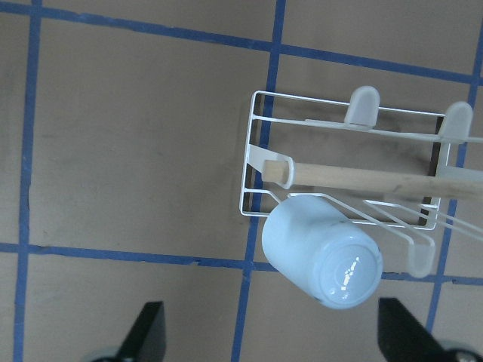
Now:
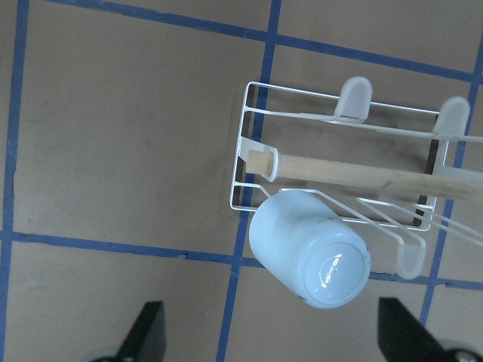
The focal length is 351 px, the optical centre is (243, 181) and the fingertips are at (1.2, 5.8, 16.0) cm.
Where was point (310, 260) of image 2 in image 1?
[325, 262]
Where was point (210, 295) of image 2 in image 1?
[223, 300]
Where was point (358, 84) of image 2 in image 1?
[366, 93]
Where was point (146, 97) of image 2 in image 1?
[156, 109]
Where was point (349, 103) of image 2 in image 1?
[358, 111]
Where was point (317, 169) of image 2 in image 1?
[330, 176]
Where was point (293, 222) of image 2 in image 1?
[306, 227]
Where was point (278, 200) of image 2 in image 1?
[290, 205]
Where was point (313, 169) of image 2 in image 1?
[326, 176]
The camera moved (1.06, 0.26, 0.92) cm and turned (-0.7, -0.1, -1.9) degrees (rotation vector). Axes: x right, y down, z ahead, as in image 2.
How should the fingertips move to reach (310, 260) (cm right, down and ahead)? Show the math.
Match in image 1: (325, 262)
Lens distortion: small
With the camera's turn undone = (325, 262) rotated by (0.7, 0.1, 1.9) degrees = (323, 260)
Parallax in x = 323 - 310 = 13 px
Pixels from centre = 323 - 243 = 80 px
Depth = (focal length * move right - pixels from centre * move ahead) / parallax = (351 * 1.06 - 80 * 0.92) / 13 = (372.06 - 73.6) / 13 = 298.46 / 13 = 23.0 cm
Right of the camera = (x - centre x) * depth / focal length = (310 - 243) * 23.0 / 351 = 4.4 cm
Down from the camera = (y - centre y) * depth / focal length = (260 - 181) * 23.0 / 351 = 5.2 cm
Offset = (right, down, depth) - fingertips = (4.4, 5.2, 23.0) - (1.2, 5.8, 16.0) = (3.2, -0.6, 7.0) cm
Between the fingers? no
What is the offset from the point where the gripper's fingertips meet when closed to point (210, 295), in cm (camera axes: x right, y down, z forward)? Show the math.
Match in image 1: (223, 300)
Lens distortion: small
With the camera's turn undone = (223, 300) rotated by (0.7, 0.1, 1.9) degrees = (220, 295)
Parallax in x = 220 - 210 = 10 px
Pixels from centre = 220 - 243 = -23 px
Depth = (focal length * move right - pixels from centre * move ahead) / parallax = (351 * 1.06 - (-23) * 0.92) / 10 = (372.06 - (-21.16)) / 10 = 393.22 / 10 = 39.3 cm
Right of the camera = (x - centre x) * depth / focal length = (210 - 243) * 39.3 / 351 = -3.7 cm
Down from the camera = (y - centre y) * depth / focal length = (295 - 181) * 39.3 / 351 = 12.8 cm
Offset = (right, down, depth) - fingertips = (-3.7, 12.8, 39.3) - (1.2, 5.8, 16.0) = (-4.9, 7.0, 23.3) cm
Between the fingers? no
